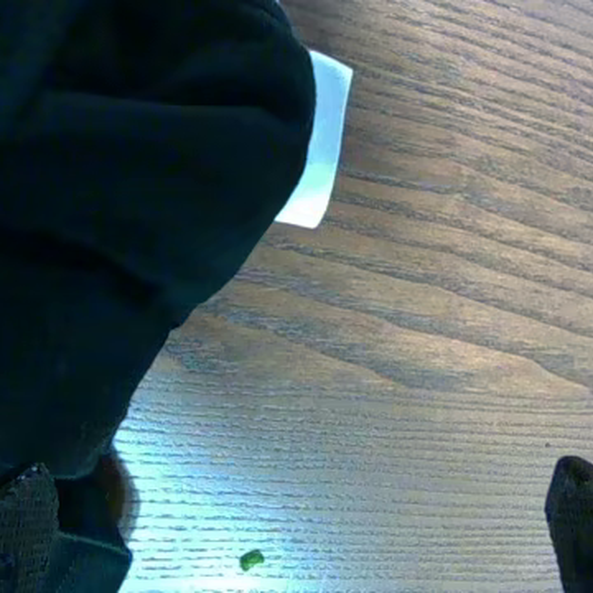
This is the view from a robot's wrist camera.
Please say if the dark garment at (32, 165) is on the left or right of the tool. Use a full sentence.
To line up with the dark garment at (32, 165), the gripper must shift left.
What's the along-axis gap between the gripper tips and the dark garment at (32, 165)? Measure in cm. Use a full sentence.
The fingertips would draw level with the dark garment at (32, 165) after a forward move of 4.9 centimetres.
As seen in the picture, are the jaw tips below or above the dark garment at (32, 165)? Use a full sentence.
In the picture, the jaw tips are below the dark garment at (32, 165).
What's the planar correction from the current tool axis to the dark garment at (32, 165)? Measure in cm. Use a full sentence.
In gripper coordinates, pointing the fingers straight at the dark garment at (32, 165) calls for a shift of 5.7 centimetres left and 4.6 centimetres up.
